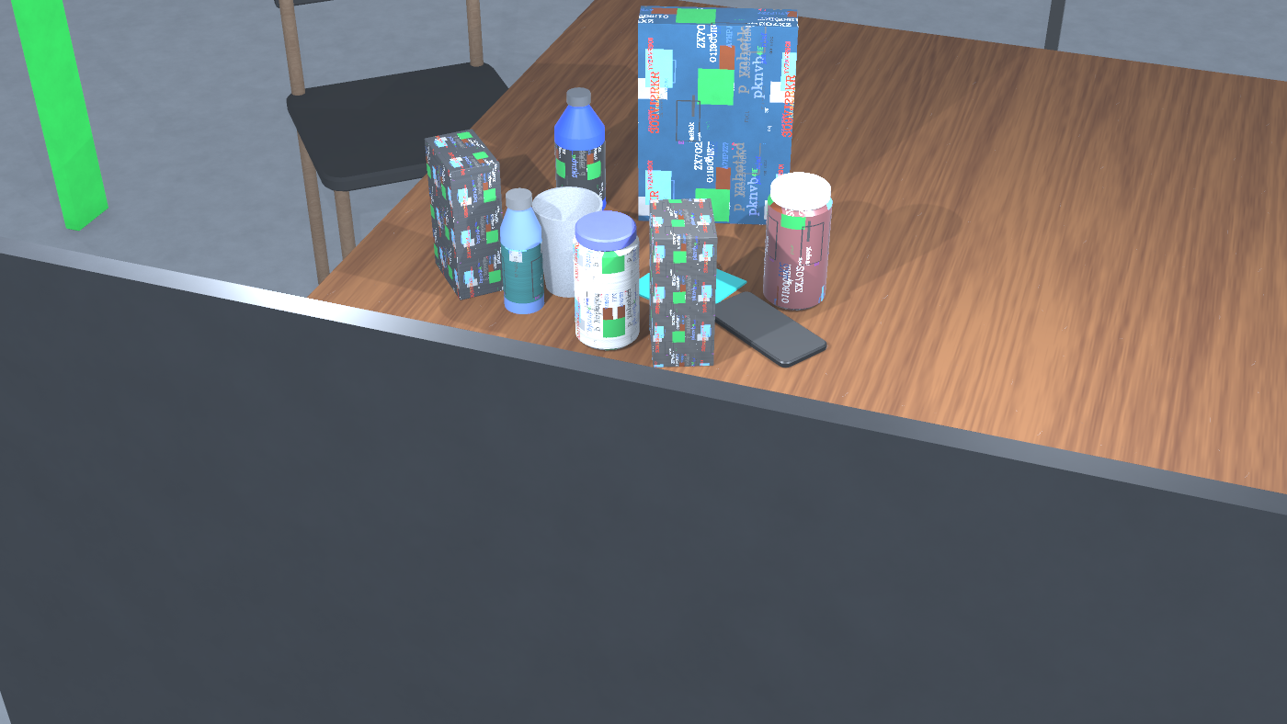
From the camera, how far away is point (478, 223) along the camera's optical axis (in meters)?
1.853

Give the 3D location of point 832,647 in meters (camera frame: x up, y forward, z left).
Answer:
(-0.200, 1.108, -0.132)

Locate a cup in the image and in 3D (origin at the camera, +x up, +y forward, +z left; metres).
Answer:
(561,232), at (0.150, 1.842, 0.096)

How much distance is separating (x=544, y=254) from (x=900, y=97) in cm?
73.9

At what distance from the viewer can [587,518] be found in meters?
1.118

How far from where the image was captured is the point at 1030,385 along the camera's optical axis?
175.7 cm

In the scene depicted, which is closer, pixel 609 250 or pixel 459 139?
pixel 609 250

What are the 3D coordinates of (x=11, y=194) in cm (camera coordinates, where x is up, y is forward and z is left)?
(40.7, 384.0, 153.2)

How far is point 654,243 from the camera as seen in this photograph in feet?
5.552

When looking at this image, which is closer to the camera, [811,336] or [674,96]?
[811,336]

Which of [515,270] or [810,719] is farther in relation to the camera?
[515,270]

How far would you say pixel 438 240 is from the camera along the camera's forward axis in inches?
75.92

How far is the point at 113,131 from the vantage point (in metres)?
4.112

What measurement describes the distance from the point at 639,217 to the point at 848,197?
0.932 ft

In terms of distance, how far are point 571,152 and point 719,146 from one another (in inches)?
7.42

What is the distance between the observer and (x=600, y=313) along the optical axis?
5.835 ft

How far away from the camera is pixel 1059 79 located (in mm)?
2407

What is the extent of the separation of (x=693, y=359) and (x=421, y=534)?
650 mm
